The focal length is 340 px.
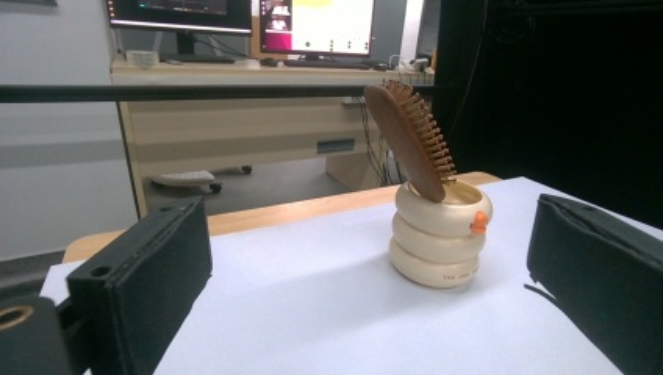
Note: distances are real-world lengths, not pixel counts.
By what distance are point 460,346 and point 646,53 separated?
1.299m

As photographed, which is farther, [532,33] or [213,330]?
[532,33]

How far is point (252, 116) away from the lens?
4.822 feet

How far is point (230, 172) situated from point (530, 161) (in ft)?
5.751

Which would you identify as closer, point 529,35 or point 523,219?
point 523,219

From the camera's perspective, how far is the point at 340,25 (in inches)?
71.12

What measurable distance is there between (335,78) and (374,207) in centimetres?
112.3

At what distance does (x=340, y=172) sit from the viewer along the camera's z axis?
7.352ft

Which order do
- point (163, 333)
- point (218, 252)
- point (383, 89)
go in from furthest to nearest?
1. point (218, 252)
2. point (383, 89)
3. point (163, 333)

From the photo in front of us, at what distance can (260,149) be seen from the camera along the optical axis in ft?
5.094

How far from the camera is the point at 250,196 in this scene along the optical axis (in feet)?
6.495

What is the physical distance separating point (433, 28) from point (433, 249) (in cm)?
400.8

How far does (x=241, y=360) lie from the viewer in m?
0.273

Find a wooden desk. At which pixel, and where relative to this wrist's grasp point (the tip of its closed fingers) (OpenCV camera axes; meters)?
(236, 132), offset (-0.422, -0.248, 1.354)

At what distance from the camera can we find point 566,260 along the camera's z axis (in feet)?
0.261

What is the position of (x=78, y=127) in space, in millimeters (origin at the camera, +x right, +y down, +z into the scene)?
(-879, -209, 1168)

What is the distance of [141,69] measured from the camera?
119.4 cm

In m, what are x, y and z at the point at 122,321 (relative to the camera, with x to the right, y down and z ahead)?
(-0.036, 0.023, 0.058)
